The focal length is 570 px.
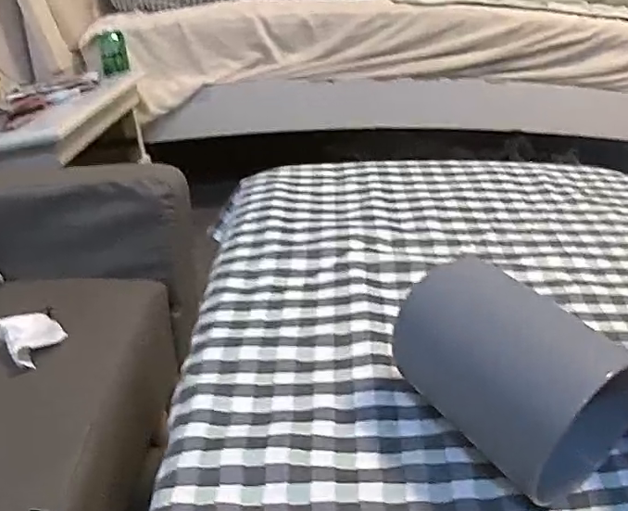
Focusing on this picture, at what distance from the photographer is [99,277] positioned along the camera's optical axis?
2.617ft

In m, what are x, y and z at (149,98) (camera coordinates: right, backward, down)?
(-0.425, -1.428, -0.423)

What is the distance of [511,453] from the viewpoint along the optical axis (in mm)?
196

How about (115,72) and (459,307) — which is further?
(115,72)

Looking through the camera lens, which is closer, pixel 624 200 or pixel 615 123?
pixel 624 200

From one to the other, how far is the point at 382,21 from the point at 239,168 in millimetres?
684

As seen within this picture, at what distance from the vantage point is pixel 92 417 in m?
0.56

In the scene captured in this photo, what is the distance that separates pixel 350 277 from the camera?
0.37 m

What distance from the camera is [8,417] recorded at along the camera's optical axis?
54.9cm

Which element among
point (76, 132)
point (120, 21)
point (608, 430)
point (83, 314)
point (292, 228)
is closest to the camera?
point (608, 430)

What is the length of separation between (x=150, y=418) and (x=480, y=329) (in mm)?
582

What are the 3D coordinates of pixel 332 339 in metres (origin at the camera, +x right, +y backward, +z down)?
(0.011, -0.316, 0.047)

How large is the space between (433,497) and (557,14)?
1.44 metres

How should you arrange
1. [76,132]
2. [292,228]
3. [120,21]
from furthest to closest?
1. [120,21]
2. [76,132]
3. [292,228]

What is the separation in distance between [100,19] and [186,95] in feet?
1.30

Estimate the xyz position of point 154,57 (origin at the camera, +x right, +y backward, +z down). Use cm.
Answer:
(-41.3, -141.2, -53.7)

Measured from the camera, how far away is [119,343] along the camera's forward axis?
0.66 meters

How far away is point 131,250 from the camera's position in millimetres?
788

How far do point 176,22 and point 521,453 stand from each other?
1452 millimetres

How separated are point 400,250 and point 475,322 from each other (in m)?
0.18

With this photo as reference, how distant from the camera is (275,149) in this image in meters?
1.83

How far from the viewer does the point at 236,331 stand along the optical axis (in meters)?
0.33
